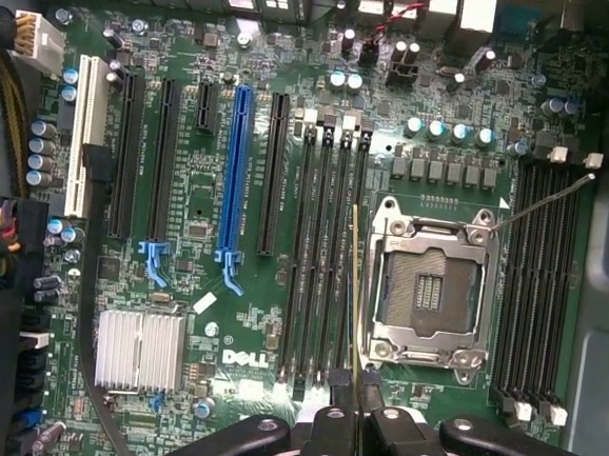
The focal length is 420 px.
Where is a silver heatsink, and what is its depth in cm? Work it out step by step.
Location: (139, 351)
Endpoints: (97, 348), (181, 355)
Size in the image = √((181 - 97)² + (355 - 348)²) = 84 px
Actual size ≈ 4.5 cm
Distance = focal length · actual size / size in the image = 420 · 4.5 / 84 = 22.5 cm
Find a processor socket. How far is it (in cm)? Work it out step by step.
Location: (429, 279)
Endpoints: (419, 365), (438, 221)
Size in the image = √((438 - 419)² + (365 - 221)²) = 145 px
Actual size ≈ 8.3 cm
Distance = focal length · actual size / size in the image = 420 · 8.3 / 145 = 24.0 cm
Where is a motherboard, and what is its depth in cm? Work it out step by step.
Location: (317, 179)
Endpoints: (47, 248), (584, 254)
Size in the image = √((584 - 47)² + (254 - 248)²) = 537 px
Actual size ≈ 31.0 cm
Distance = focal length · actual size / size in the image = 420 · 31.0 / 537 = 24.2 cm
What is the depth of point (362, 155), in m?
0.235
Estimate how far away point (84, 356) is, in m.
0.230
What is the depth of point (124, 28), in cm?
23.1
